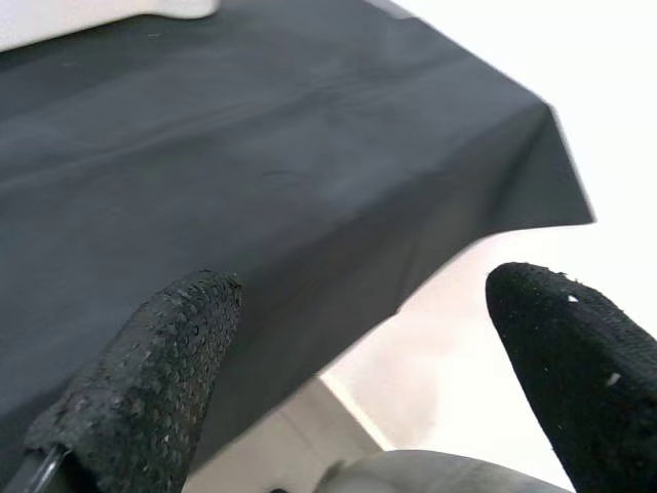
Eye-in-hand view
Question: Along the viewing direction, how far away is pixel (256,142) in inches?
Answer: 9.1 inches

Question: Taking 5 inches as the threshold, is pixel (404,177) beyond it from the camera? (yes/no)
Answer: yes

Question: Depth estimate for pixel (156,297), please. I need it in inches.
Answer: 3.0 inches

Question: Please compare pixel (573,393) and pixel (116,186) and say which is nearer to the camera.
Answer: pixel (573,393)

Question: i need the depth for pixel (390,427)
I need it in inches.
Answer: 33.3 inches

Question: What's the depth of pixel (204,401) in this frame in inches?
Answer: 3.1 inches

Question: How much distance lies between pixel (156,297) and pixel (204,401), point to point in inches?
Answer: 0.9 inches

